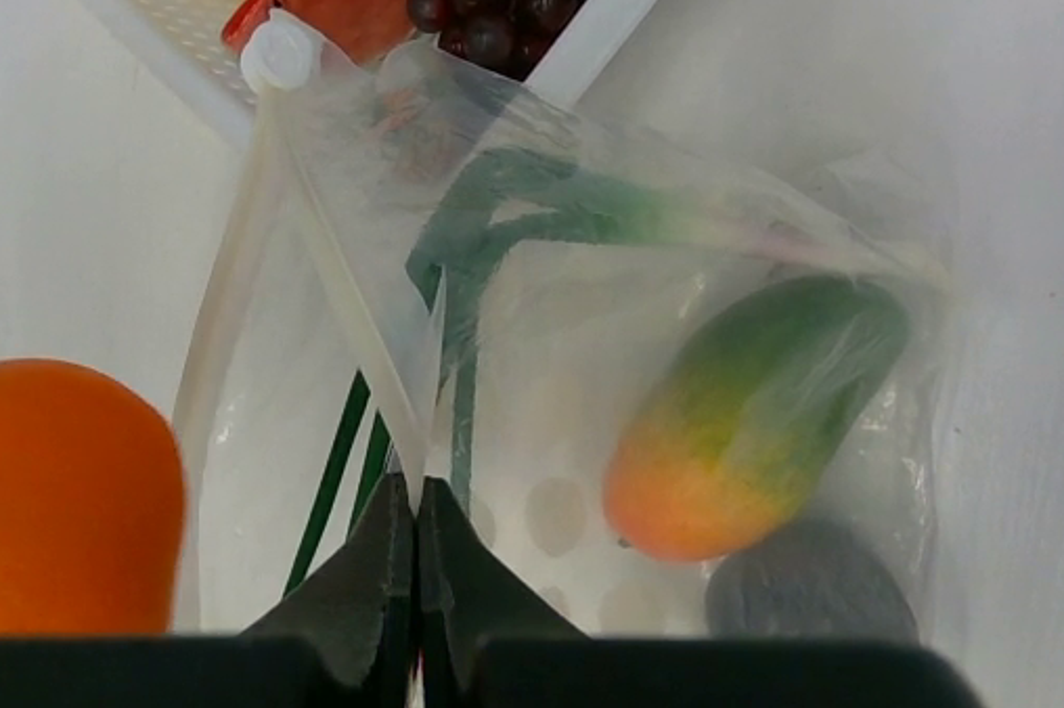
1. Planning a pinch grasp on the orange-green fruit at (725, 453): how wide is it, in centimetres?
6.1 centimetres.
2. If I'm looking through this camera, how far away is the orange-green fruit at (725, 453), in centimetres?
27.1 centimetres.
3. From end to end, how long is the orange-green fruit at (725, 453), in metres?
0.119 metres.
